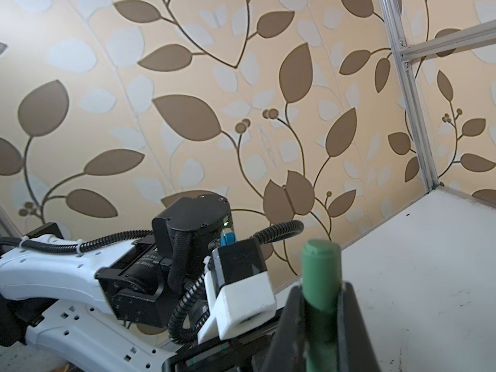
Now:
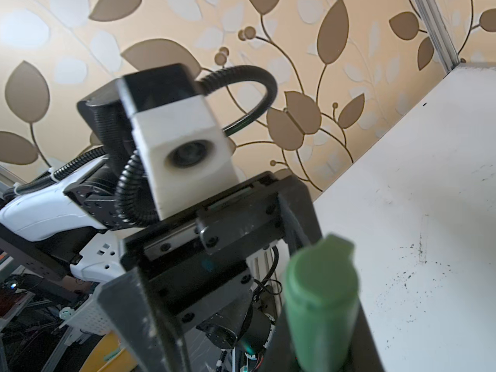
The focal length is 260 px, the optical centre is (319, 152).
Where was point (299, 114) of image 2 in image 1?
[295, 193]
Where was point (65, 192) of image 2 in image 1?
moved
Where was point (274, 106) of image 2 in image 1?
[276, 182]
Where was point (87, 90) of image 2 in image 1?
[105, 121]
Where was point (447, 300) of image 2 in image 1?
out of view
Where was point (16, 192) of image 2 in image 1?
moved
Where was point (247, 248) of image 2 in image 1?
moved
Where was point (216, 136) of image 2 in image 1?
moved
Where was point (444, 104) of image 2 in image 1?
[425, 220]
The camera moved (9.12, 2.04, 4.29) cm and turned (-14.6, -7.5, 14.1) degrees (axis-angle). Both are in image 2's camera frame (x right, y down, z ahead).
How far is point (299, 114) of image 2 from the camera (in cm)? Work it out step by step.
In image 1: (295, 193)
Lens distortion: small
With the camera's turn undone = (295, 193) rotated by (14.6, 7.5, -14.1) degrees = (331, 127)
Parallax in x = 331 - 299 = 32 px
Pixels from centre = 331 - 319 = 12 px
Depth = (focal length × move right - pixels from centre × move ahead) / parallax = (260 × 9.12 - 12 × 4.29) / 32 = (2371.2 - 51.48) / 32 = 2319.72 / 32 = 72.5 cm
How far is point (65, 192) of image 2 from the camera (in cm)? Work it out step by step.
In image 1: it moved, so can't triangulate
Estimated depth ≈ 25.4 cm
